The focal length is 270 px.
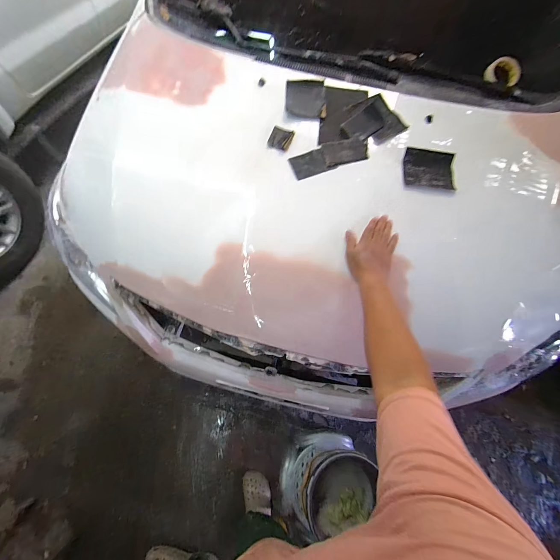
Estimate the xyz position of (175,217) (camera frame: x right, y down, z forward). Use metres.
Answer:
(-0.267, -0.159, 0.678)

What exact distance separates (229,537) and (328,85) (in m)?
1.75

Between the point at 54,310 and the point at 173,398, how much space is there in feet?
3.01

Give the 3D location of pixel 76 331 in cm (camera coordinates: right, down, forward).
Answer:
(-117.4, 29.9, 152.8)

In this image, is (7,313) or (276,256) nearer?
(276,256)

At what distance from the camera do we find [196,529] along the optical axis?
115.1cm

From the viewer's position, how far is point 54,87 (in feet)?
5.86

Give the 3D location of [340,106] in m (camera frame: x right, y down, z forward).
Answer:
(0.175, -0.506, 0.772)

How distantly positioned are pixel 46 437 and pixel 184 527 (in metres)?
0.80

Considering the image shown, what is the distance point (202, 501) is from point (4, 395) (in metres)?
1.13

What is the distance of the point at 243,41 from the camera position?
0.87 metres

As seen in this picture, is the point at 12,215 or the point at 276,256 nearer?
the point at 276,256

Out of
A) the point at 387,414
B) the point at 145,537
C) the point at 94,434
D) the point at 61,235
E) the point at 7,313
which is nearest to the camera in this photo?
the point at 387,414

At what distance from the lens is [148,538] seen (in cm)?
113.6

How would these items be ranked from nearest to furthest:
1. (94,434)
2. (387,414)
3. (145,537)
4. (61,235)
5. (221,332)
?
(387,414) < (221,332) < (61,235) < (145,537) < (94,434)

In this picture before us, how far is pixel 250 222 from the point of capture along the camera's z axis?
0.67 m

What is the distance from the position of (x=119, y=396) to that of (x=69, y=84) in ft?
7.48

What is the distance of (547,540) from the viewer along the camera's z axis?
47.53 inches

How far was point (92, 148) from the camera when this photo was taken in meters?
0.74

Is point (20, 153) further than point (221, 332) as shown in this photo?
Yes

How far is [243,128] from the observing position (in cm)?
74.2

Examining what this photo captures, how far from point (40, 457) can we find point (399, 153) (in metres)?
1.95

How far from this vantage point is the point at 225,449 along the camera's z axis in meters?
1.30
